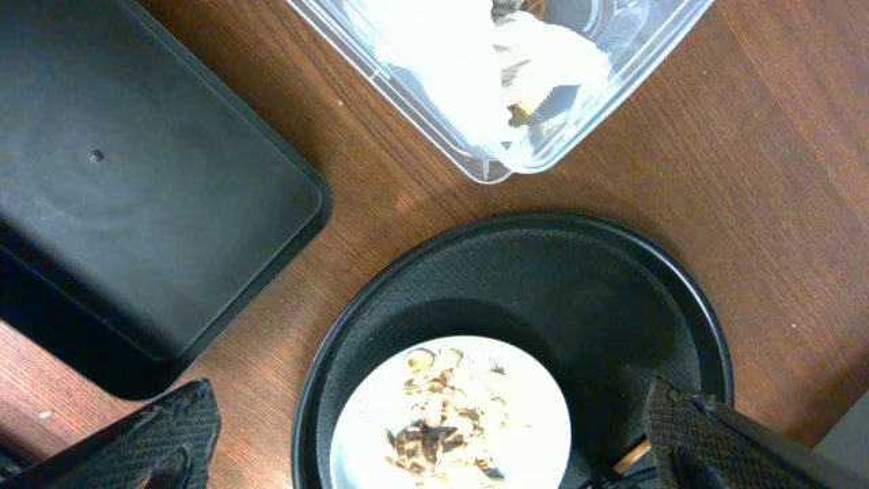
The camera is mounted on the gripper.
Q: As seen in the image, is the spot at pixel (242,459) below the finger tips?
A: yep
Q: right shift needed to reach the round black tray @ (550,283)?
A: yep
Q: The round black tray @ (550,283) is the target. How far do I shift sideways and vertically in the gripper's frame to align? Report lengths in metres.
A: right 0.090 metres; down 0.107 metres
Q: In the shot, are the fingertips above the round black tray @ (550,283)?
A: nope
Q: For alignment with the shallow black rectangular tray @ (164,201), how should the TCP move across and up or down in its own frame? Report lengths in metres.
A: left 0.180 metres; down 0.029 metres
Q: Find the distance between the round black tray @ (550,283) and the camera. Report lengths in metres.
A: 0.347 metres
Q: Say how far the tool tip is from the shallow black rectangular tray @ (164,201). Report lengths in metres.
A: 0.272 metres
